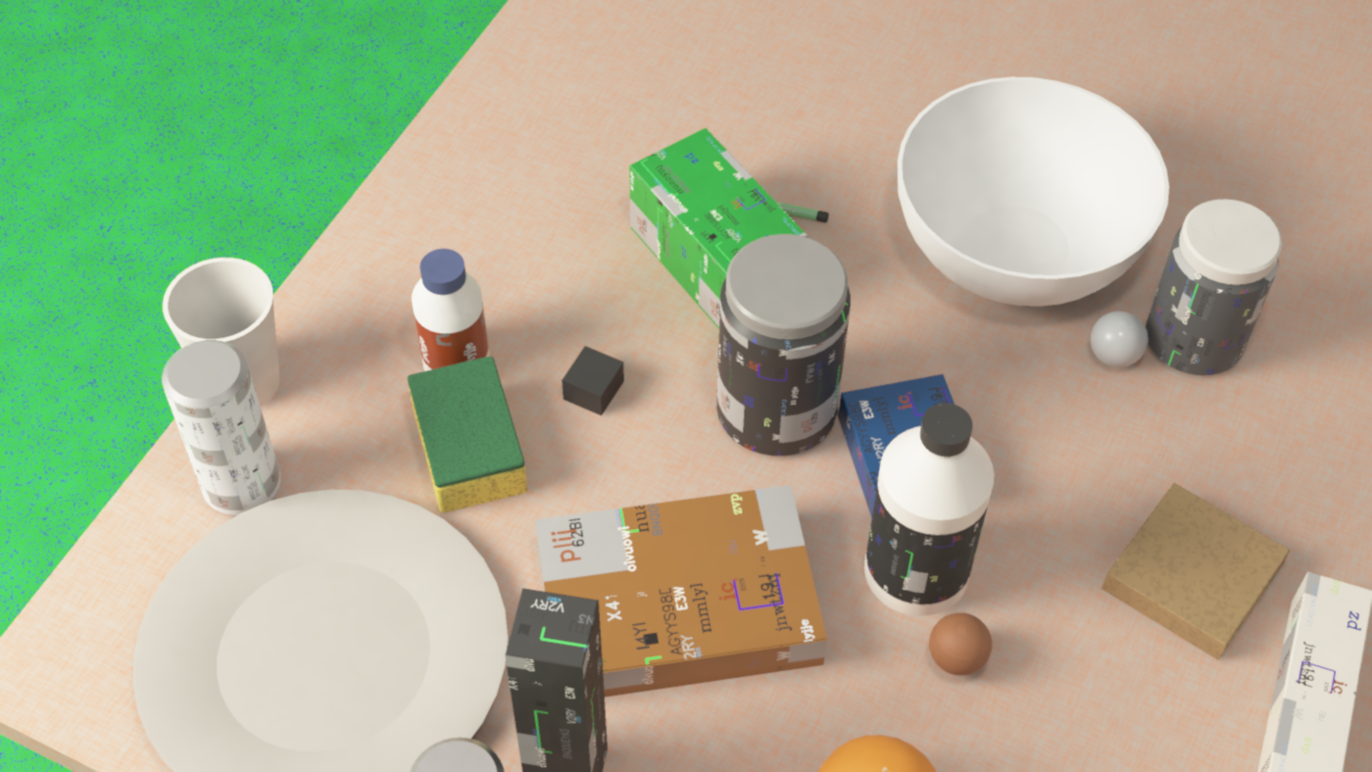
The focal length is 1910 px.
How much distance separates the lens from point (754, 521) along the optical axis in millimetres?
1244

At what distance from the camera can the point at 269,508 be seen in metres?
1.270

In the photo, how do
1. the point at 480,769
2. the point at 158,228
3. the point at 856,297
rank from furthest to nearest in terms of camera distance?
the point at 158,228 → the point at 856,297 → the point at 480,769

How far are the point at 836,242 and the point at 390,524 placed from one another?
15.83 inches

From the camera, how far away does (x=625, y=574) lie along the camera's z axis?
1220 millimetres

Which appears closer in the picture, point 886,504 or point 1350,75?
point 886,504

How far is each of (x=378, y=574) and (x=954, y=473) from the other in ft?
1.270

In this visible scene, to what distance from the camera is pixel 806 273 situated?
1.220 m

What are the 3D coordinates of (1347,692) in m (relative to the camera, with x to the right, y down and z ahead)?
(0.406, 0.188, 1.168)

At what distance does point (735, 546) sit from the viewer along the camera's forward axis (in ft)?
4.045

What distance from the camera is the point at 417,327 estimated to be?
1311 mm

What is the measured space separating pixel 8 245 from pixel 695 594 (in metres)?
1.467

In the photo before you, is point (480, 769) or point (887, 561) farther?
point (887, 561)

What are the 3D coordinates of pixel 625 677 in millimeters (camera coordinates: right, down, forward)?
(-38, 182, 1190)

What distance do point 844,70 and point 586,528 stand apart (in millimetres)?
494

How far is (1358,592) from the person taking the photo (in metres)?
1.209

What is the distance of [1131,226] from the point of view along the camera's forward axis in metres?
1.392

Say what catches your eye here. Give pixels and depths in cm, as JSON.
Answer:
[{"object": "bottle", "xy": [448, 312], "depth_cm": 128.3}, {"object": "block", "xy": [593, 380], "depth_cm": 132.2}]
